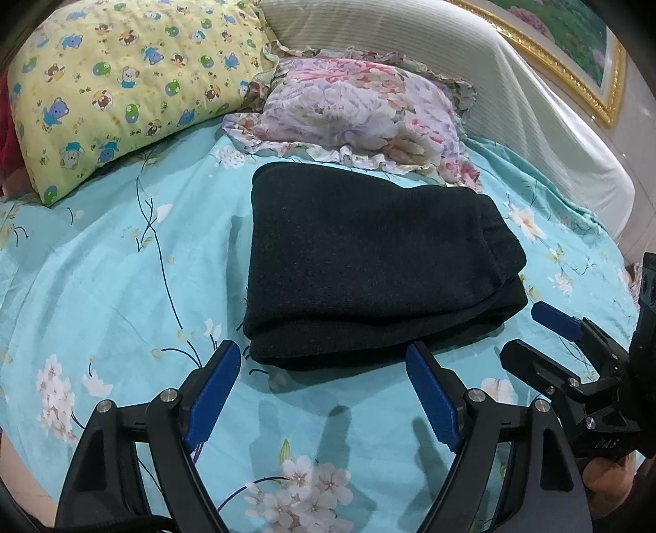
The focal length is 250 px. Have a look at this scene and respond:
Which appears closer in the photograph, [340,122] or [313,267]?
[313,267]

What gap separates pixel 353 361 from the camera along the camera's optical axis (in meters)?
0.17

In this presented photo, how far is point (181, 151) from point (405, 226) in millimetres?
318

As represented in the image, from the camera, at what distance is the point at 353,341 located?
0.445ft

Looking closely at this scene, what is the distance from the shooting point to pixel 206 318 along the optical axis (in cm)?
16.8

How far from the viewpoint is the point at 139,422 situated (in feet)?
0.18

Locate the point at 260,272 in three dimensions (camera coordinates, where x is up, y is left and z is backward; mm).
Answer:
(2, 34, -138)

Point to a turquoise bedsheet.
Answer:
(102, 287)

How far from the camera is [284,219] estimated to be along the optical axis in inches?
6.11

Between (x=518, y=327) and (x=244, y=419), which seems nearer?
(x=244, y=419)

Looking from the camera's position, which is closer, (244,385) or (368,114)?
(244,385)

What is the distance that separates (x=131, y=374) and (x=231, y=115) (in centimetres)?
39.1

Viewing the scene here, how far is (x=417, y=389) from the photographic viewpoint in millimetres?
95

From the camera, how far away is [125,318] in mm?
150

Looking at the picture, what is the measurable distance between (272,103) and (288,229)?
334 millimetres

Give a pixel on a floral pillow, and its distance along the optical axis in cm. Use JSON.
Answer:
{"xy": [361, 110], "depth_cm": 34.1}

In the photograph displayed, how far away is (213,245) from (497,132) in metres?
0.62

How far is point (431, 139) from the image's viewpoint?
0.36 m

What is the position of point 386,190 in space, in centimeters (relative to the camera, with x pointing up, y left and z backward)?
(7.0, -5.3, -19.5)

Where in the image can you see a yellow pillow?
(122,82)
